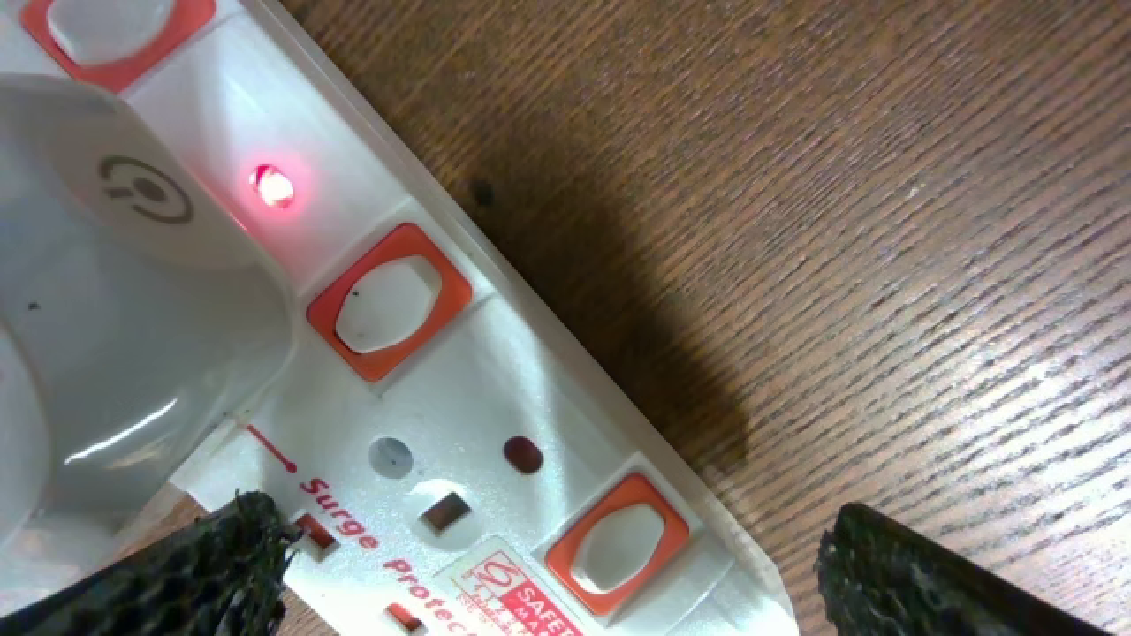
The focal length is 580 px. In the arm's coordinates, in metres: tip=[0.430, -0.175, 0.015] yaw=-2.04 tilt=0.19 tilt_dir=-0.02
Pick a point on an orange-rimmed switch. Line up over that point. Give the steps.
Orange-rimmed switch: pixel (622, 541)
Where the gripper would land: (559, 526)
Error right in the picture ≈ 0.011 m
Error up in the picture ≈ -0.001 m
Picture right, in the arm's axes = (cos(yaw), sin(yaw)) = (cos(-2.04), sin(-2.04)) = (-0.452, -0.892)
Picture up, in the arm's axes = (-sin(yaw), cos(yaw)) = (0.892, -0.452)
Move = error right · picture right + error up · picture up = 0.011 · (-0.452, -0.892) + (-0.001) · (0.892, -0.452) = (-0.006, -0.009) m
Goal = tip + move = (0.430, -0.175) + (-0.006, -0.009) = (0.424, -0.184) m
Distance to move = √((-0.006)² + (-0.009)²) = 0.011 m
Already lined up (within 0.02 m)? 0.011 < 0.02, so yes
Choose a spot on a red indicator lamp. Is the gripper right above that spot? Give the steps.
Red indicator lamp: pixel (273, 186)
Where the gripper would land: (559, 526)
Error right in the picture ≈ -0.041 m
Error up in the picture ≈ 0.055 m
Picture right, in the arm's axes = (cos(yaw), sin(yaw)) = (cos(-2.04), sin(-2.04)) = (-0.452, -0.892)
Picture up, in the arm's axes = (-sin(yaw), cos(yaw)) = (0.892, -0.452)
Move = error right · picture right + error up · picture up = -0.041 · (-0.452, -0.892) + 0.055 · (0.892, -0.452) = (0.068, 0.012) m
Goal = tip + move = (0.430, -0.175) + (0.068, 0.012) = (0.498, -0.163) m
Distance to move = √(0.068² + 0.012²) = 0.069 m
Lined up (within 0.02 m)? 0.069 ≥ 0.02, so no
